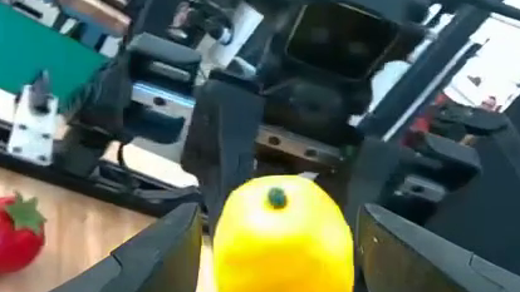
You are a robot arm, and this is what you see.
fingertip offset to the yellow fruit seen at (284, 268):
right by 0.1 cm, down by 1.9 cm, forward by 0.7 cm
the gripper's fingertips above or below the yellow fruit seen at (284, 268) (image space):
above
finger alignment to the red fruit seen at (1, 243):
left by 22.1 cm, down by 13.6 cm
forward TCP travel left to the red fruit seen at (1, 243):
20.3 cm
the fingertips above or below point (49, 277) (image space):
above
